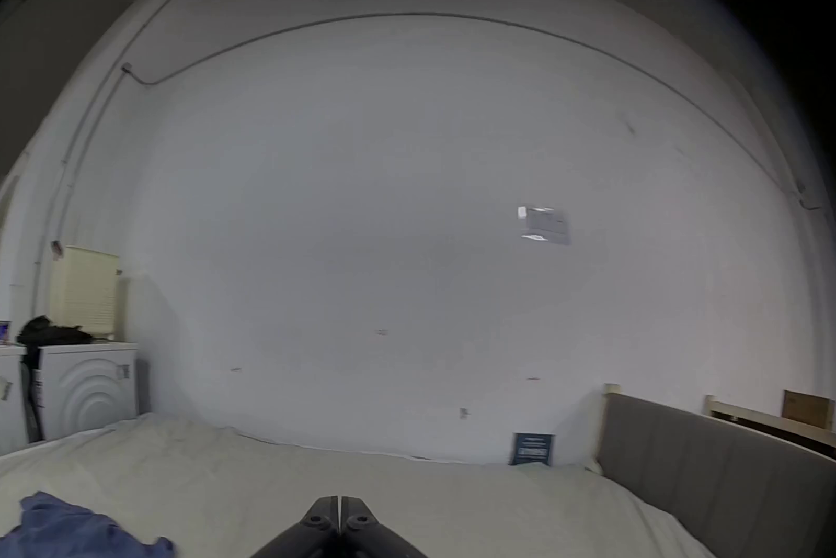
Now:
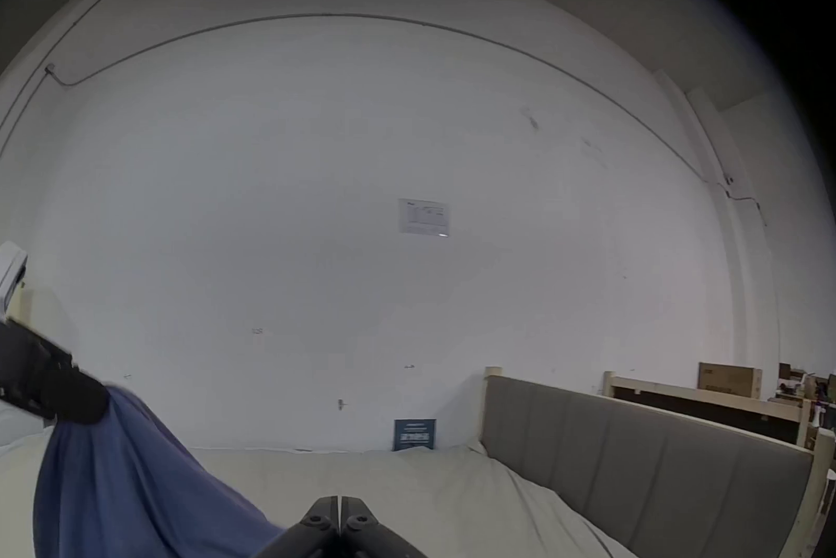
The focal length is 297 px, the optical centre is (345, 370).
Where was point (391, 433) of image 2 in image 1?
[510, 447]
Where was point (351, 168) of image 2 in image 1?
[473, 169]
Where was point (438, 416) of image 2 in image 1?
[557, 432]
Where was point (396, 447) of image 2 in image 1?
[513, 461]
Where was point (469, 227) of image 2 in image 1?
[590, 236]
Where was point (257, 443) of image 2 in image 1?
[372, 447]
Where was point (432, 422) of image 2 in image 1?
[550, 438]
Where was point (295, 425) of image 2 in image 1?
[415, 431]
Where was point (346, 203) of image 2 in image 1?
[472, 205]
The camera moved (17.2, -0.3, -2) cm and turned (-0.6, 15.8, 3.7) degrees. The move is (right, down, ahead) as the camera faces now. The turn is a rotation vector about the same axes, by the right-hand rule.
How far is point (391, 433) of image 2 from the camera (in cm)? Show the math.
Match in image 1: (510, 447)
Lens distortion: too large to triangulate
Estimated depth ≈ 119.8 cm
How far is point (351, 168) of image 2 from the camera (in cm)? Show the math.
Match in image 1: (473, 169)
Lens distortion: too large to triangulate
Estimated depth ≈ 110.5 cm
